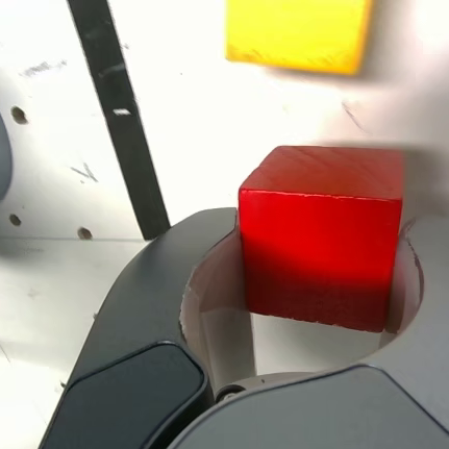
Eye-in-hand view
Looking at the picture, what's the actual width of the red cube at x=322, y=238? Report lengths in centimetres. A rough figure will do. 4 centimetres
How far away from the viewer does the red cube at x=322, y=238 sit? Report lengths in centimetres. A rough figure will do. 10 centimetres
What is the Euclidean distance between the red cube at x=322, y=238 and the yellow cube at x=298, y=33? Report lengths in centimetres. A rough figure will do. 6 centimetres
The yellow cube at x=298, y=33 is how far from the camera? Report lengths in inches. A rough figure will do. 4 inches
